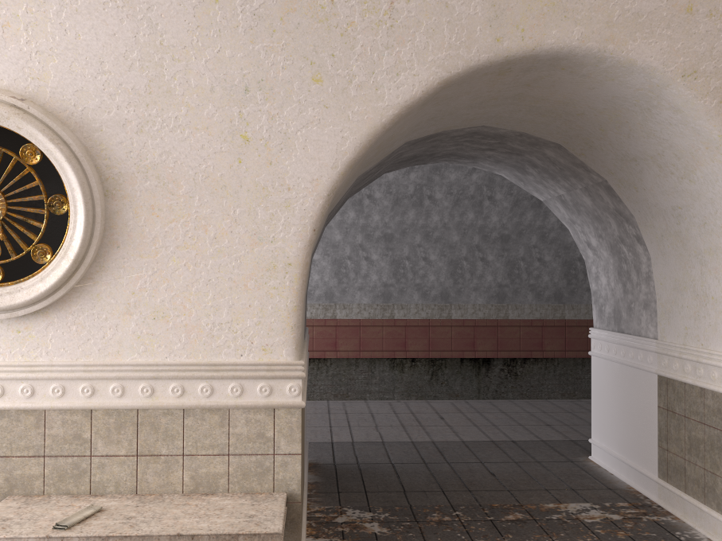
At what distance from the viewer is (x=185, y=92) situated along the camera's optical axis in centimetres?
354

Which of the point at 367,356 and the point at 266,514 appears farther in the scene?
the point at 367,356

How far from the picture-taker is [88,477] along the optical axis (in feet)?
12.7

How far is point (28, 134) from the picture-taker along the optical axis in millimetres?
3522

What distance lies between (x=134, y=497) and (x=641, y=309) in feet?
13.3

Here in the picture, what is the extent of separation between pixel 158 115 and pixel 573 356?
10276 mm

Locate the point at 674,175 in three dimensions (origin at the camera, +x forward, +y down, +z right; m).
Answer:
(4.53, -0.61, 2.01)

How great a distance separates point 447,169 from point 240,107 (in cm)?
792

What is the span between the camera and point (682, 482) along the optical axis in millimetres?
5049

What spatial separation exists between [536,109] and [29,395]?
3.57m

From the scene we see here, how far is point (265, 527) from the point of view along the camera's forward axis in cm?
339

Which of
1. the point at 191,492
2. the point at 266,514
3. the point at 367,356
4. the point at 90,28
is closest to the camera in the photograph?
the point at 90,28

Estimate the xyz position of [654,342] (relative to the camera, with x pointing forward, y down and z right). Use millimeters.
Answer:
(5431, 550, 2245)

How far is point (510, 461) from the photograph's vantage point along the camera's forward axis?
21.5 ft

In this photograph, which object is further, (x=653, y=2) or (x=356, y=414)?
(x=356, y=414)

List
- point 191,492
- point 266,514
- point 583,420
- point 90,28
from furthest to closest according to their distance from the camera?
point 583,420
point 191,492
point 266,514
point 90,28

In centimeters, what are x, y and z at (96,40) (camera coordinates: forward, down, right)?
(338, -111, -128)

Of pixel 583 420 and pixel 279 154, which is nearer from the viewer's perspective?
pixel 279 154

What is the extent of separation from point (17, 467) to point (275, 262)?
1.80m

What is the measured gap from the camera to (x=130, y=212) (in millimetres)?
3773

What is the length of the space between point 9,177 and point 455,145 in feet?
11.8

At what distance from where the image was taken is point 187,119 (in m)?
3.61

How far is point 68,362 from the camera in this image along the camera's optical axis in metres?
3.86
